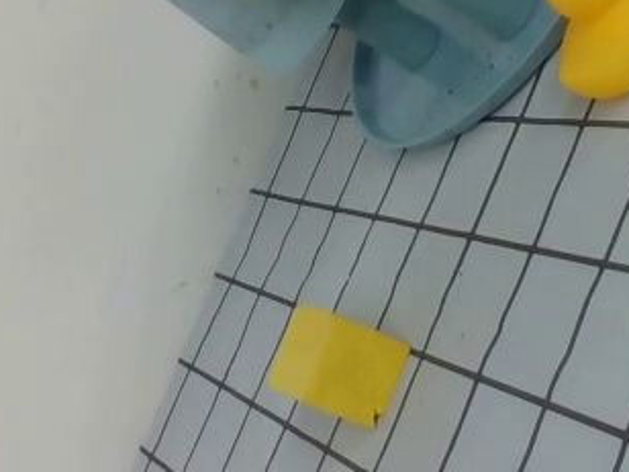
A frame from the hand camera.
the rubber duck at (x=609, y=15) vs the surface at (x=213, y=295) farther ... The surface at (x=213, y=295).
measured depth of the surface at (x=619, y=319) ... 14.9 in.
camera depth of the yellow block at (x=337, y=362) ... 18.1 in.
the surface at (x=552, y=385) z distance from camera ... 15.5 in.
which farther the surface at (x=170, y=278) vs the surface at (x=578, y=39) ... The surface at (x=170, y=278).
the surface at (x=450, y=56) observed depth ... 21.4 in.
